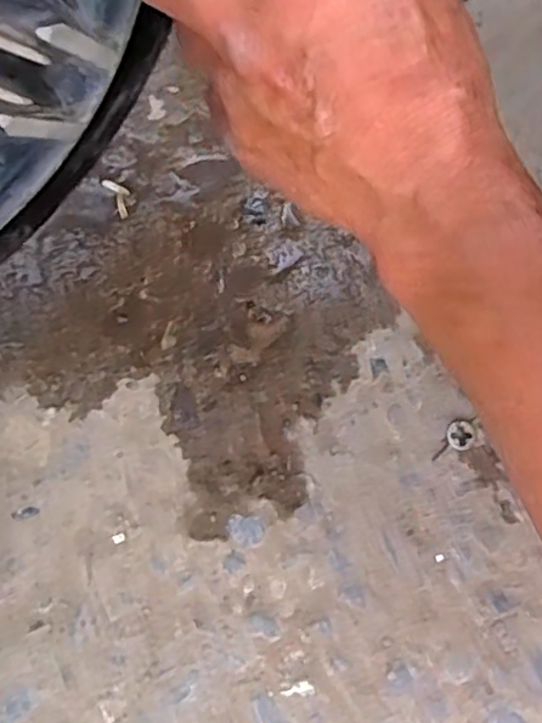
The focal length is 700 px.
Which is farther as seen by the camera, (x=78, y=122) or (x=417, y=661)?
(x=417, y=661)

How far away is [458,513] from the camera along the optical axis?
438 millimetres

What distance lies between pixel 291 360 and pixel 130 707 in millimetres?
236

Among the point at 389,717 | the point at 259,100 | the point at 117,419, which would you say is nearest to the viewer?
the point at 259,100

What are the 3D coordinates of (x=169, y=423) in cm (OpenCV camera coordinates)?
(-6.6, 4.1, 45.8)

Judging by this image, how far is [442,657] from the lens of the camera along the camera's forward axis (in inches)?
16.57

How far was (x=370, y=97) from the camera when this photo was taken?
0.711 ft

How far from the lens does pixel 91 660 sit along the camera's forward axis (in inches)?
16.92

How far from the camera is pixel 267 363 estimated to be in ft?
1.527

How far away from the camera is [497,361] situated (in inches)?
7.91

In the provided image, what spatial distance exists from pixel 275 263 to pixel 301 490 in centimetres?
15.4

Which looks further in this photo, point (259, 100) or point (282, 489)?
point (282, 489)

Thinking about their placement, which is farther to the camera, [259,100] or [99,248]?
[99,248]

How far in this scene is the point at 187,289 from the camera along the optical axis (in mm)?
478

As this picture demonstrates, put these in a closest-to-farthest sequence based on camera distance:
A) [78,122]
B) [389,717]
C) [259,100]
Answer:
[259,100]
[78,122]
[389,717]

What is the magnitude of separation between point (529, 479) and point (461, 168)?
0.095 meters

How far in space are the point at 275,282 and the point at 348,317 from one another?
2.17 inches

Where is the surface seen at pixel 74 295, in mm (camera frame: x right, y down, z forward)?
(-133, -44, 478)

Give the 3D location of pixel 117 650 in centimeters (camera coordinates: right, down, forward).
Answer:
(-9.5, 17.8, 43.0)

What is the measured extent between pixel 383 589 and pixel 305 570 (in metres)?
0.050

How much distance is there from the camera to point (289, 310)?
47.1cm

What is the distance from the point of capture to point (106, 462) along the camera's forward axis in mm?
455

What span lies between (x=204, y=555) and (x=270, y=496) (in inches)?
2.19
